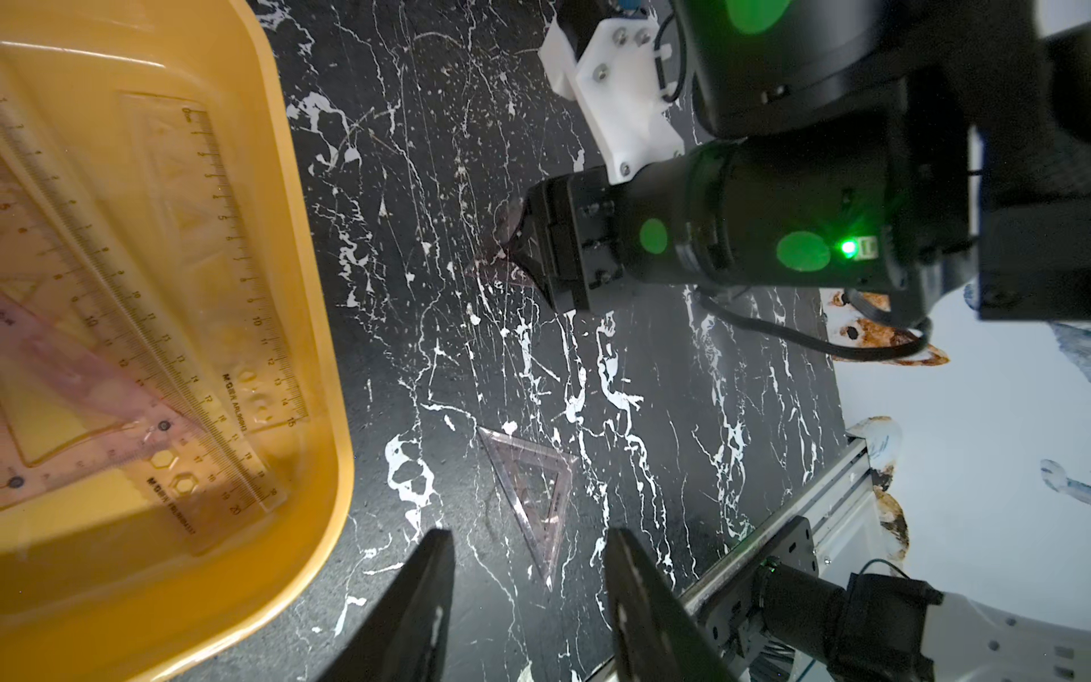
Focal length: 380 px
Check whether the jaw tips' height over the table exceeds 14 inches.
no

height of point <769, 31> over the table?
7.4 inches

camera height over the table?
9.4 inches

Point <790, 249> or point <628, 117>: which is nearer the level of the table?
point <628, 117>

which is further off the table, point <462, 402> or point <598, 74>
point <598, 74>

